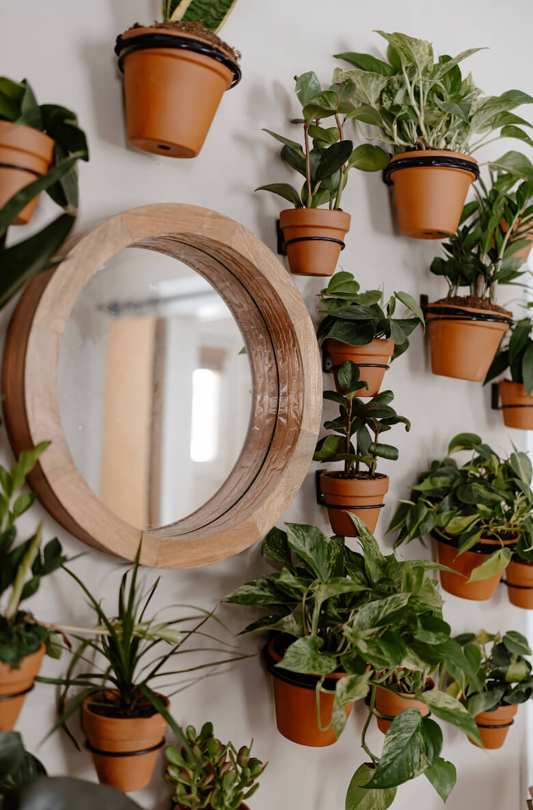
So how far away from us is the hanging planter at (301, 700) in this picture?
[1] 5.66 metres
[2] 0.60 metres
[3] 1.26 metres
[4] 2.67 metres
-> [3] 1.26 metres
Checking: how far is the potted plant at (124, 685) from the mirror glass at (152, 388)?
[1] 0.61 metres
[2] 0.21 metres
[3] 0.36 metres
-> [3] 0.36 metres
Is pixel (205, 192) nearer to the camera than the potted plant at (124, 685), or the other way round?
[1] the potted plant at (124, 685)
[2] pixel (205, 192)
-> [1] the potted plant at (124, 685)
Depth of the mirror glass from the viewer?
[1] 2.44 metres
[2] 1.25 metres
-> [2] 1.25 metres
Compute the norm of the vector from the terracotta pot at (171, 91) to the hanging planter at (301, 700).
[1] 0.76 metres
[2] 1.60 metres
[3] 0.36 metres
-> [1] 0.76 metres
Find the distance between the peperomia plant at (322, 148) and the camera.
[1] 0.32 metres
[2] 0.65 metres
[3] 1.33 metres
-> [3] 1.33 metres
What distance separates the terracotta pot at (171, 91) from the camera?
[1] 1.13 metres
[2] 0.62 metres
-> [1] 1.13 metres
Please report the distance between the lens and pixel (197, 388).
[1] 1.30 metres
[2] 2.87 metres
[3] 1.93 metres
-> [1] 1.30 metres
